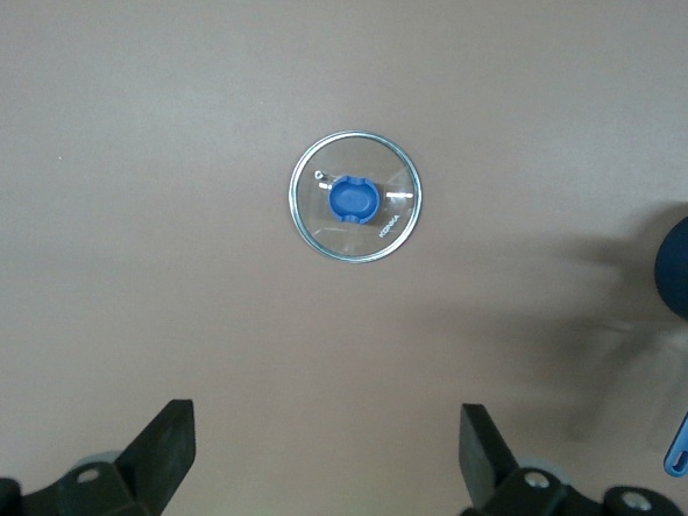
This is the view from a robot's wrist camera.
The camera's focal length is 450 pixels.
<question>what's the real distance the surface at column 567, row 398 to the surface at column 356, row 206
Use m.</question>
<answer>0.40 m</answer>
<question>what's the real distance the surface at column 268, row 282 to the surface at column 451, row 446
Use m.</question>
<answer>0.35 m</answer>
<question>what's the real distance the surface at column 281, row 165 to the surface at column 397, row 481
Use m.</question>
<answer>0.48 m</answer>
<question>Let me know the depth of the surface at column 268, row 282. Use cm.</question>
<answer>63 cm</answer>
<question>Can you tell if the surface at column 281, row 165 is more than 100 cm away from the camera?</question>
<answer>No</answer>
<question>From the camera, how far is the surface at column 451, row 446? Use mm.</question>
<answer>646 mm</answer>
